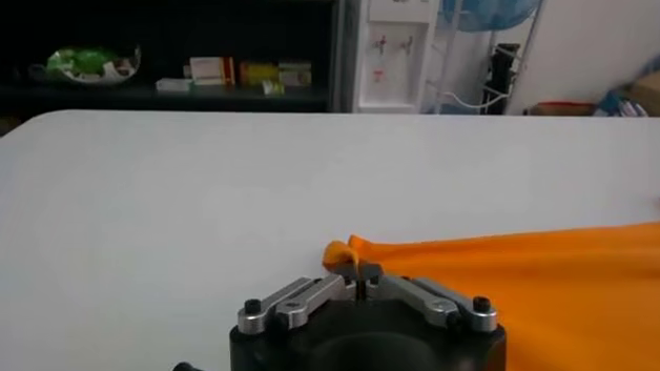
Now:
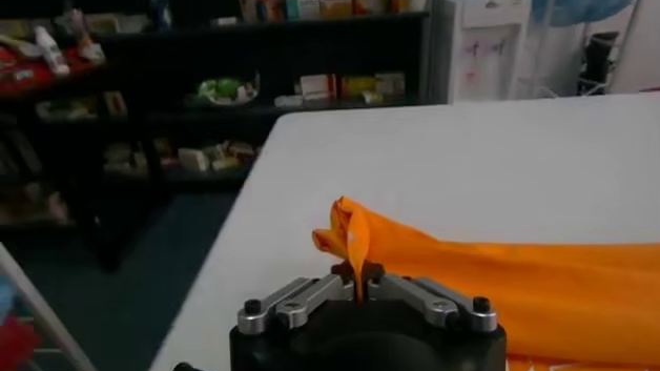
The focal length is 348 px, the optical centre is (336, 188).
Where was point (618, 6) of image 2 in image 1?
[520, 17]
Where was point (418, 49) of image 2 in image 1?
[327, 40]
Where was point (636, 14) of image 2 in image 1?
[535, 28]
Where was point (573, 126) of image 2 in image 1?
[444, 157]
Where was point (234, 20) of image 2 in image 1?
out of view
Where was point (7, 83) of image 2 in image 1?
out of view
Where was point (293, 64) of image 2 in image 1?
[182, 40]
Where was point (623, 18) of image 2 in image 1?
[524, 30]
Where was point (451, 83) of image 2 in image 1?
[357, 81]
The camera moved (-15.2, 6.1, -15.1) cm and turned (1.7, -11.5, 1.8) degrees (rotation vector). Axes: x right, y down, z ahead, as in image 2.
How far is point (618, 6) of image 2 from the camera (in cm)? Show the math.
Match in image 1: (520, 17)
Lens distortion: small
Without the rotation = (520, 17) rotated by (-1.7, 11.5, -1.8) degrees = (611, -1)
Parallax in x = 611 − 618 = -7 px, too small to triangulate
Depth ≈ 126.7 cm
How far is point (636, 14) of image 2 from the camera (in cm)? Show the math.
Match in image 1: (535, 28)
Lens distortion: small
Without the rotation = (535, 28) rotated by (-1.7, 11.5, -1.8) degrees = (631, 9)
Parallax in x = 631 − 636 = -5 px, too small to triangulate
Depth ≈ 132.9 cm
